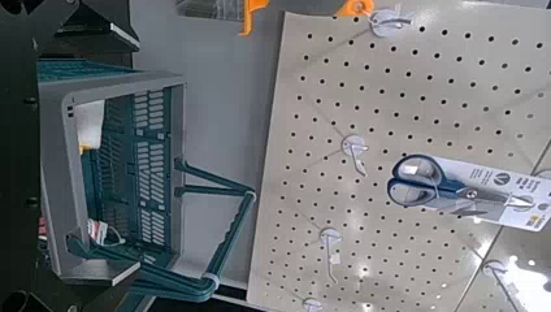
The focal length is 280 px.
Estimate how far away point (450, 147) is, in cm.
41.8
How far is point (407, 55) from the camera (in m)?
0.383
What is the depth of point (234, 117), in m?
0.491
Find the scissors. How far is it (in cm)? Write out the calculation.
Location: (420, 185)
Edge pixels: (394, 177), (530, 199)
Size in the image = sqrt((530 - 394)**2 + (199 - 177)**2) = 138 px
Physical size ~ 16.5 cm
Depth = focal length * physical size / size in the image = 280 * 16.5 / 138 = 33.5 cm
